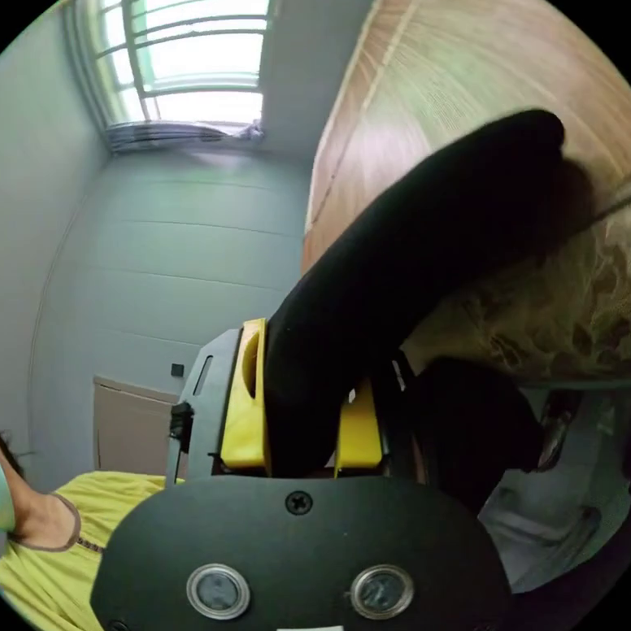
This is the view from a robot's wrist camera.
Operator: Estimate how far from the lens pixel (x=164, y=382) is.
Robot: approximately 1.39 metres
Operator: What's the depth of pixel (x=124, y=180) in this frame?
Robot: approximately 1.72 metres
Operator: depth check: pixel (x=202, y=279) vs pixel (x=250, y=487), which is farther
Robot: pixel (x=202, y=279)
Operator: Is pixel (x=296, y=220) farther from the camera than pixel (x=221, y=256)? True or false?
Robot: true
